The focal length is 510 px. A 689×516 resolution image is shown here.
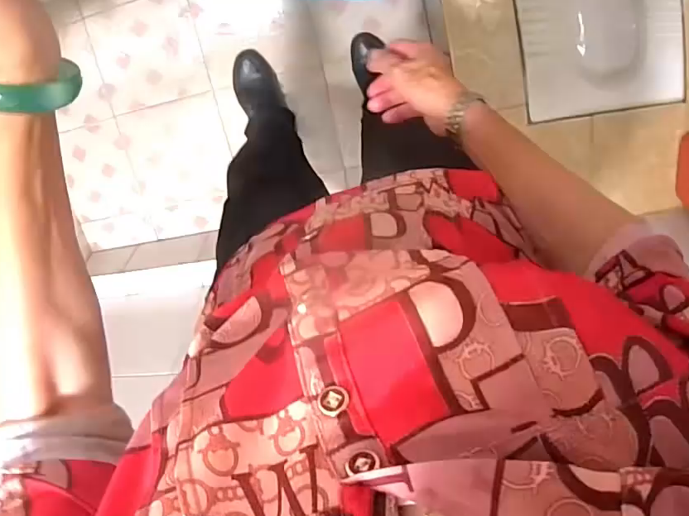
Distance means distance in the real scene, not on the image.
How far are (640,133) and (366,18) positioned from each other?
2.177 feet

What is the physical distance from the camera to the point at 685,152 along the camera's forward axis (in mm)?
984

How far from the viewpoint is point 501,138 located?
0.381 metres

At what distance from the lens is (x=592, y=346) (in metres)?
0.179

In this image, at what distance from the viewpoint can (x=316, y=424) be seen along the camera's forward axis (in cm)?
19.1

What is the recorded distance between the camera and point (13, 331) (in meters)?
0.224

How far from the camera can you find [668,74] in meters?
0.918

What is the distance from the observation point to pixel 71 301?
249 millimetres

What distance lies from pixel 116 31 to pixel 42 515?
1081 millimetres

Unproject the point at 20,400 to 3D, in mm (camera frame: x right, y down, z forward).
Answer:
(-171, 82, 228)

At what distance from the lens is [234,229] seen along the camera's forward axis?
0.599 meters

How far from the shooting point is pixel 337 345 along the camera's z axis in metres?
0.212

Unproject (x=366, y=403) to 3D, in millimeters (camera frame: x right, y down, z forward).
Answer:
(10, 57, 195)

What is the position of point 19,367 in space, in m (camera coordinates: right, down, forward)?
(-0.169, 0.062, 0.227)

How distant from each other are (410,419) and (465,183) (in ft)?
0.854
